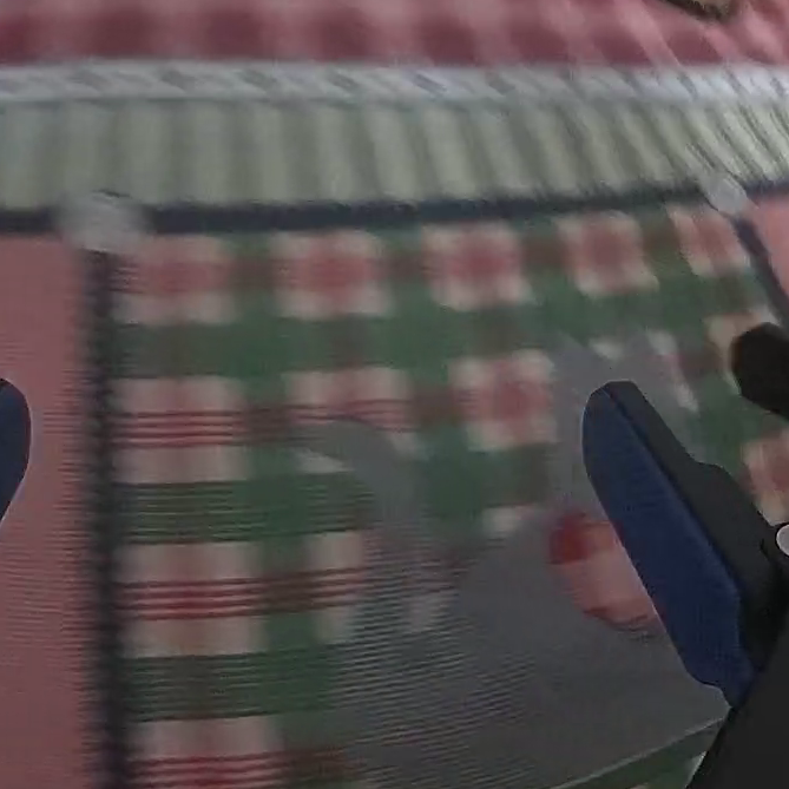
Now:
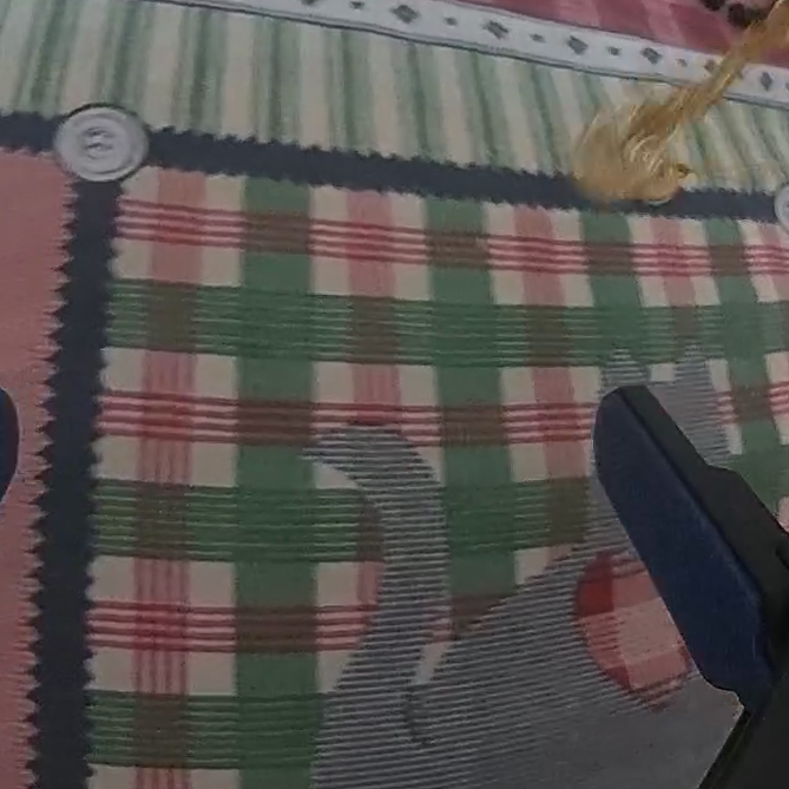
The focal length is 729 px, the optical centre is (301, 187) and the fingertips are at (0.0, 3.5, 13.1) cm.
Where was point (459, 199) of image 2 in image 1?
[407, 228]
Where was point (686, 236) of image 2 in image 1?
[618, 230]
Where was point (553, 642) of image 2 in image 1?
[534, 587]
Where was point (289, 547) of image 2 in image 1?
[289, 524]
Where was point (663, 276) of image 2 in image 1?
[598, 267]
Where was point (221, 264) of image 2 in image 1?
[208, 305]
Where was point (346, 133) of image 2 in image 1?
[306, 188]
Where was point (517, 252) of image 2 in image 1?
[462, 265]
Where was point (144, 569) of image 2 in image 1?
[164, 553]
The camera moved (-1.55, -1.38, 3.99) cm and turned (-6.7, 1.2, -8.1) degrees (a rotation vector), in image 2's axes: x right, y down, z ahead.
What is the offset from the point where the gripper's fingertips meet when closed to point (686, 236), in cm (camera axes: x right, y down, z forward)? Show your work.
In image 1: (618, 230)
Lens distortion: too large to triangulate
Depth ≈ 21.4 cm
Right of the camera ≈ 12.6 cm
Down from the camera ≈ 1.6 cm
From the fingertips = (right, down, depth) - fingertips = (12.6, 1.6, 21.4) - (0.0, 3.5, 13.1) = (12.6, -1.9, 8.3) cm
Between the fingers? no
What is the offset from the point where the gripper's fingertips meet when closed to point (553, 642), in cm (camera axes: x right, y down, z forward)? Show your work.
In image 1: (534, 587)
Lens distortion: too large to triangulate
Depth ≈ 14.6 cm
Right of the camera ≈ 6.2 cm
Down from the camera ≈ 11.2 cm
From the fingertips = (right, down, depth) - fingertips = (6.2, 11.2, 14.6) - (0.0, 3.5, 13.1) = (6.2, 7.7, 1.5) cm
Between the fingers? no
